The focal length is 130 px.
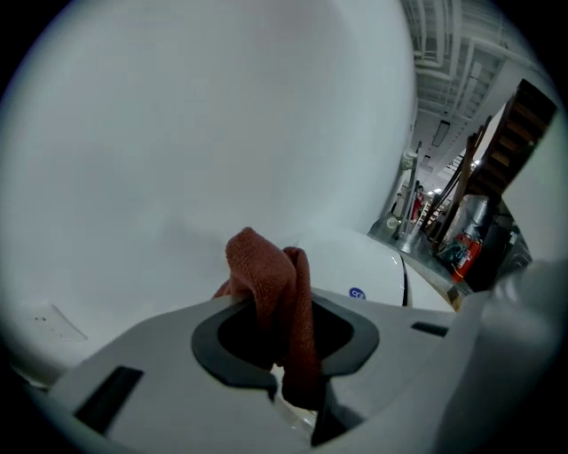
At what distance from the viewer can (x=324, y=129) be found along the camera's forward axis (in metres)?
0.198

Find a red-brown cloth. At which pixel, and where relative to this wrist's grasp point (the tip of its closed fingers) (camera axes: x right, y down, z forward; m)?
(265, 275), offset (-0.020, -0.020, -0.024)

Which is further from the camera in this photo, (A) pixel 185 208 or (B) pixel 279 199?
(B) pixel 279 199

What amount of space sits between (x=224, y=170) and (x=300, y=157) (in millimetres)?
119

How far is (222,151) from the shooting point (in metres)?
0.120

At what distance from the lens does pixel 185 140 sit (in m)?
0.092

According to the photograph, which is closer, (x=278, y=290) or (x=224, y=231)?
(x=278, y=290)

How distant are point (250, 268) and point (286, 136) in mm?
168

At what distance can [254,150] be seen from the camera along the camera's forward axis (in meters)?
0.142

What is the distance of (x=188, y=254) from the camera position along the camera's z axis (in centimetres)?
14.6

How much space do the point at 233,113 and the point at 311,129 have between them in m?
0.126

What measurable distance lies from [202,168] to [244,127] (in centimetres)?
6.2

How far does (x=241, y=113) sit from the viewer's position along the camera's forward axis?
0.366 ft

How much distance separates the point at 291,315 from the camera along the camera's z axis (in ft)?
0.272

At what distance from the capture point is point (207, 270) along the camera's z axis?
176 mm

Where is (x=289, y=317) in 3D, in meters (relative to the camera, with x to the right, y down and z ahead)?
(0.005, 0.064, 0.083)

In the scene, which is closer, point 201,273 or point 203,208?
point 203,208

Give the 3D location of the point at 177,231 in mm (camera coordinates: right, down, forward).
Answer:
(-117, 7, 125)
